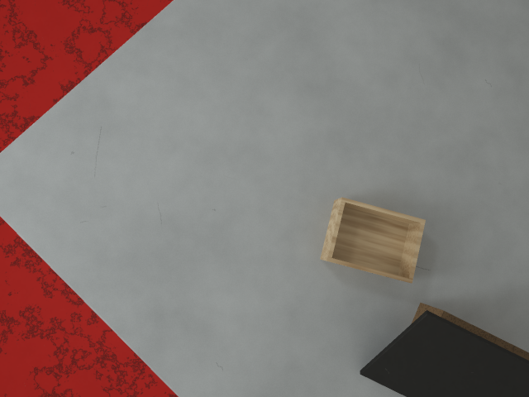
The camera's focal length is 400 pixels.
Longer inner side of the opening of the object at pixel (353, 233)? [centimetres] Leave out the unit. 6.3
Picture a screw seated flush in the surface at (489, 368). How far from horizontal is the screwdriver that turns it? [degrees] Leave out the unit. 47
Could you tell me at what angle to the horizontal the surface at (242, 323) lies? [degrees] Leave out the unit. 0
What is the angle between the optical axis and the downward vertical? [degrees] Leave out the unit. 7
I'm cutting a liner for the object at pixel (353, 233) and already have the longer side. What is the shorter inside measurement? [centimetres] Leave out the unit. 4.5
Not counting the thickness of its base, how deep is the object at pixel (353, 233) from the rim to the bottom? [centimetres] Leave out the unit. 2.2
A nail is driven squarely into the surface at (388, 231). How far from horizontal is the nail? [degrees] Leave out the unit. 90
